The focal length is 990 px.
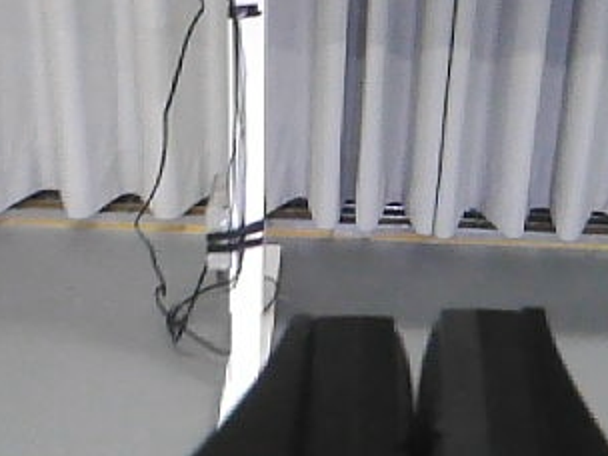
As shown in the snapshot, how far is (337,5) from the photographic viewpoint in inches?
64.44

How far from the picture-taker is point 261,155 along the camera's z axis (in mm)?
1295

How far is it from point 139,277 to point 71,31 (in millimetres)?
437

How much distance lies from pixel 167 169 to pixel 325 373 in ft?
5.747

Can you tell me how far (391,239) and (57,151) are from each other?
2.080 ft

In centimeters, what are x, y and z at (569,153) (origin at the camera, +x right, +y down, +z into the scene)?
(48.3, -13.5, 175.8)

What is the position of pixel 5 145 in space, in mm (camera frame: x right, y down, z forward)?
(-537, -154, 1861)

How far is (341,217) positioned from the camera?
1.886m

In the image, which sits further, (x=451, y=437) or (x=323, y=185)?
(x=323, y=185)

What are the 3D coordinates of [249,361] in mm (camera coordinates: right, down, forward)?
(-77, 191, 1472)

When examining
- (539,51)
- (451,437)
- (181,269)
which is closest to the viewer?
(451,437)

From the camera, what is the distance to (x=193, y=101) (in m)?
1.805

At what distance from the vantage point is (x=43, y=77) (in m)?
1.793

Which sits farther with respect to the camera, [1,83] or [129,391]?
[1,83]

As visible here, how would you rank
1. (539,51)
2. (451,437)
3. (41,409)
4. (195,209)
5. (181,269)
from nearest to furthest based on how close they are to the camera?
1. (451,437)
2. (41,409)
3. (539,51)
4. (181,269)
5. (195,209)

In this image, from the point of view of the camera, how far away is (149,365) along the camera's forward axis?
1.578m

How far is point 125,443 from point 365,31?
29.88 inches

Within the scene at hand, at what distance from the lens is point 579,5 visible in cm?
162.9

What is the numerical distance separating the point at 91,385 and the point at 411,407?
4.870 feet

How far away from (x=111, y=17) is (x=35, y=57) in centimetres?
15.8

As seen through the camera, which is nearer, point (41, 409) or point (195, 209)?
point (41, 409)

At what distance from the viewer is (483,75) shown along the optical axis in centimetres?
171.1

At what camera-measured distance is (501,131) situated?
1762 mm
